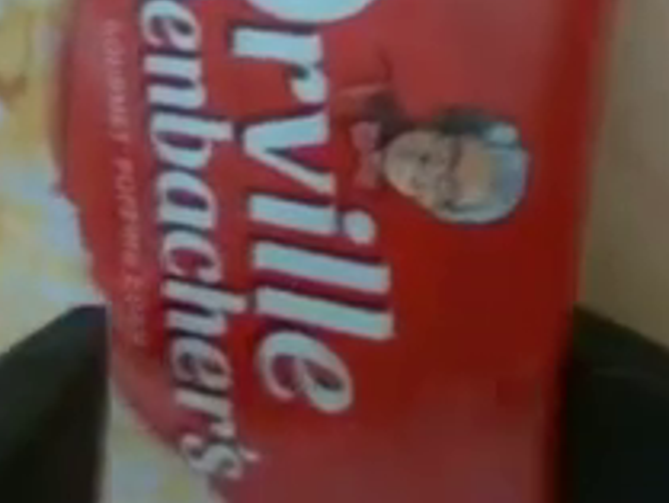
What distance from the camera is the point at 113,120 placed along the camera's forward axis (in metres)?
0.094

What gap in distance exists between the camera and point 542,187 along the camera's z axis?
0.083m

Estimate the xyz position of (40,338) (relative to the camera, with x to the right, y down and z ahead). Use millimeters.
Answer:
(-27, 8, 93)

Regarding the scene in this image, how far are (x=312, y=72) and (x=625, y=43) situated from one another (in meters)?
0.026

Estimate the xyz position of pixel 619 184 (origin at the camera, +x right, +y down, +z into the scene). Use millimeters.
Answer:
(24, -6, 90)

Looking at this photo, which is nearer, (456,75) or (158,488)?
(456,75)

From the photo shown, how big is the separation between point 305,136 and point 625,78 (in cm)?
2.7

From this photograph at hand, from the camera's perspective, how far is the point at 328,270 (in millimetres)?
90

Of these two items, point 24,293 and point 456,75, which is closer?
point 456,75

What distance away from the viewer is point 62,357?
3.48 inches

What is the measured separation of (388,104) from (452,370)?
2.3 cm

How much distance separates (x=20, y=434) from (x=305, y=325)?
28mm

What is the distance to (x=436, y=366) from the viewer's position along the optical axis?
0.090 meters

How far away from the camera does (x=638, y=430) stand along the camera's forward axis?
0.088 metres

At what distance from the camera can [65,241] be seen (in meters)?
0.101

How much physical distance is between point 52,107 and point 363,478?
0.149 ft

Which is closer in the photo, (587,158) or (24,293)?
(587,158)

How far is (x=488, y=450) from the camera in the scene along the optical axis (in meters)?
0.092

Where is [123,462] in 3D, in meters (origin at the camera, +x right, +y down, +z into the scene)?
(-0.022, 0.021, 0.105)

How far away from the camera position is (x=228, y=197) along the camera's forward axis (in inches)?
3.60
